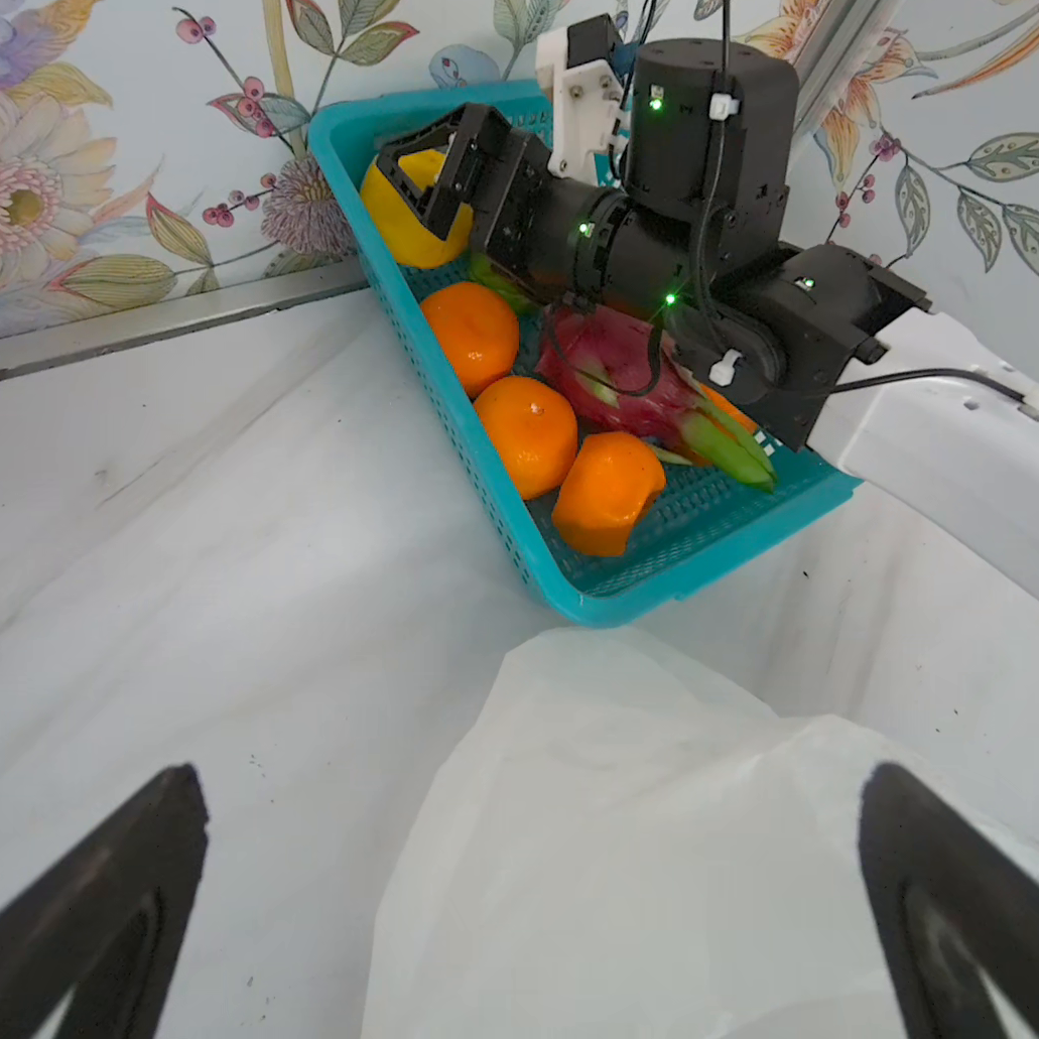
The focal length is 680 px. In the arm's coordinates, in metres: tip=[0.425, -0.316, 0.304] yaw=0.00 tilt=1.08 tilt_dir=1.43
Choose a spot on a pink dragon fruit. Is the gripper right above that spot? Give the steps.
Pink dragon fruit: at (608, 367)
Spot straight below the gripper: (372, 890)
Offset right in the picture: about 0.107 m
Offset up in the picture: about 0.255 m
Picture right, in the arm's axes = (cos(yaw), sin(yaw)) = (cos(0.00), sin(0.00)) = (1.000, 0.000)
Picture up, in the arm's axes = (-sin(yaw), cos(yaw)) = (0.000, 1.000)
Move = offset right * picture right + offset up * picture up = 0.107 * (1.000, 0.000) + 0.255 * (0.000, 1.000) = (0.107, 0.255) m
Target = tip + move = (0.425, -0.316) + (0.107, 0.255) = (0.532, -0.061) m
Distance to move = sqrt(0.107^2 + 0.255^2) = 0.277 m
Lined up (within 0.02 m)? 0.277 >= 0.02, so no
